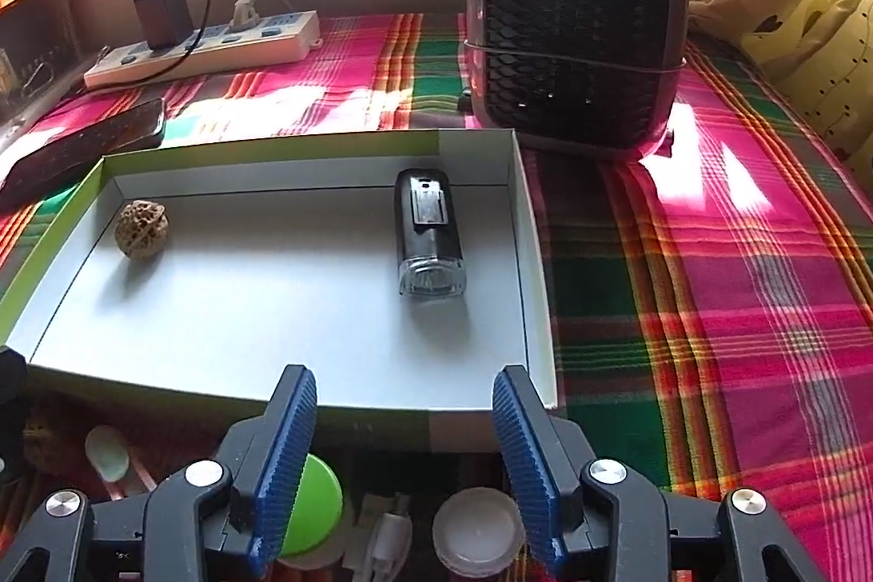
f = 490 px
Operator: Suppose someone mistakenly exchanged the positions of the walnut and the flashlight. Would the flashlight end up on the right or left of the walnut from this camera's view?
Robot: Left
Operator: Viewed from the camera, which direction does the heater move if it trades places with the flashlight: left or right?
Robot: Left
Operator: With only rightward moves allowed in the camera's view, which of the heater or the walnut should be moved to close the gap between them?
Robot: The walnut
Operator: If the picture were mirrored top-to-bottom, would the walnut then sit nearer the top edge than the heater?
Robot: Yes
